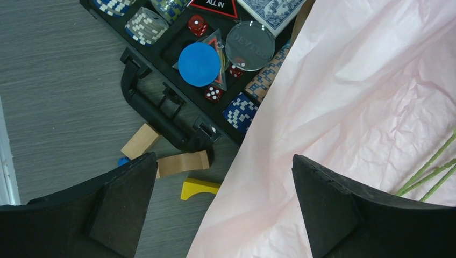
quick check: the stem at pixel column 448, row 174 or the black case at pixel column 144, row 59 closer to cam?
black case
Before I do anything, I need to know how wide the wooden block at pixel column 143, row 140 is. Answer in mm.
26
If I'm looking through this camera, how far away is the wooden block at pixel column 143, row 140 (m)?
0.307
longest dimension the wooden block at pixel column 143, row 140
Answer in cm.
5.0
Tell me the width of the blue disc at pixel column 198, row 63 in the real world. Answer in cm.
4.9
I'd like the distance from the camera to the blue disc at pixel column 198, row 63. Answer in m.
0.269
